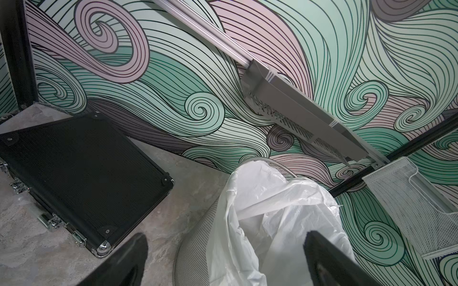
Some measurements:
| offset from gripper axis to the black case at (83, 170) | left by 308 millimeters / down by 112 millimeters |
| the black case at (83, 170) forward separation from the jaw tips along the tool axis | 225 millimeters |
